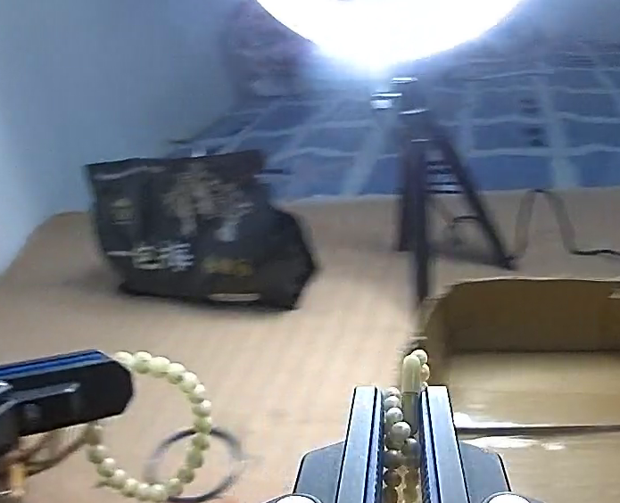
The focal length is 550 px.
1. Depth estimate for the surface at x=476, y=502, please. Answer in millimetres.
79
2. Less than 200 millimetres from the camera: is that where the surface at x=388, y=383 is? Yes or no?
No.
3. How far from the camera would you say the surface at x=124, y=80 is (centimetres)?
95.4
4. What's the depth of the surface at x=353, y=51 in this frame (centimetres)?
40.8
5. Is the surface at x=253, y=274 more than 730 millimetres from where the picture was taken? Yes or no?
No.
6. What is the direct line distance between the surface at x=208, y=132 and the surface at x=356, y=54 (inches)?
31.0
